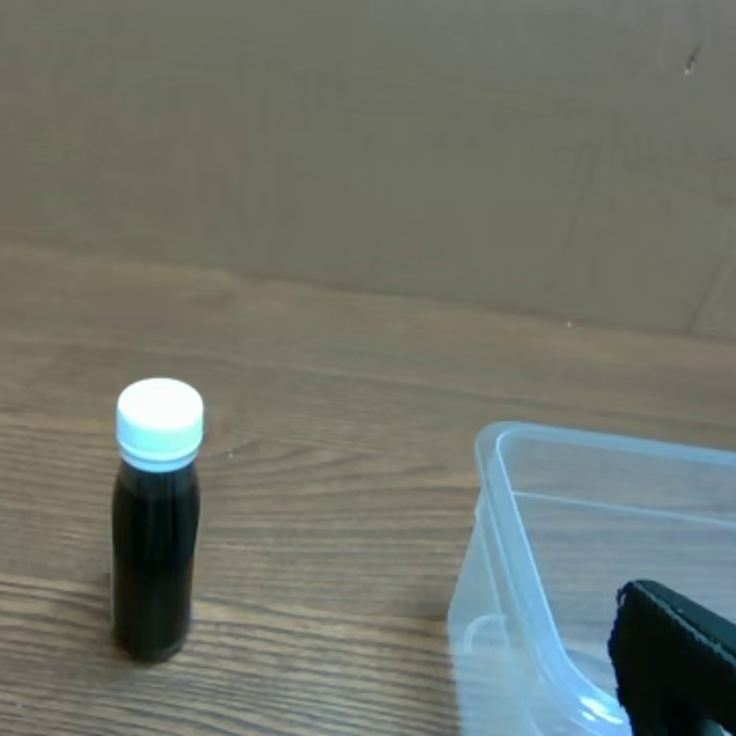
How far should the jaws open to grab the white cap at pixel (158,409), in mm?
roughly 28 mm
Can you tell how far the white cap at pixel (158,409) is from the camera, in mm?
roughly 226 mm
